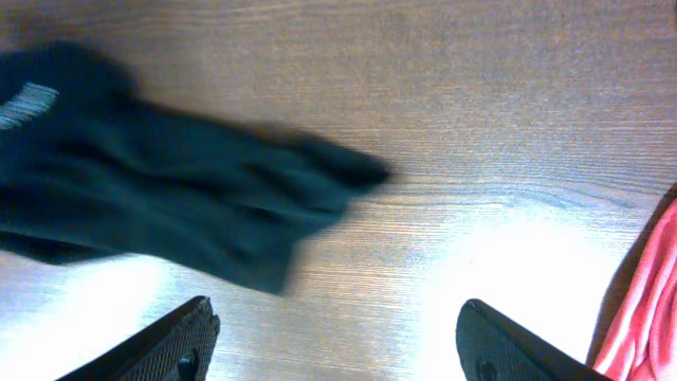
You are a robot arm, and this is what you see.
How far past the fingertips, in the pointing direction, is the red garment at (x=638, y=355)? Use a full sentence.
For the fingertips to be even with the red garment, the arm must advance 13.8 centimetres.
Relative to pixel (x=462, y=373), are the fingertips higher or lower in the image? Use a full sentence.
The fingertips are higher in the image.
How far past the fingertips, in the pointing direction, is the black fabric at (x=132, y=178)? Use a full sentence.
For the fingertips to be even with the black fabric at (x=132, y=178), the arm must advance 24.9 centimetres.
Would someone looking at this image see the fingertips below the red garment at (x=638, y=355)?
No.
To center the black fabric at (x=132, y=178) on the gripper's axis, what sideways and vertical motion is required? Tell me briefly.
It's 20.9 centimetres to the left and 6.3 centimetres down.
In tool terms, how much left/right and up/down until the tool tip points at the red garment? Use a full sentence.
Depth aside, aligning with the red garment needs a move of 25.9 centimetres to the right and 18.0 centimetres down.
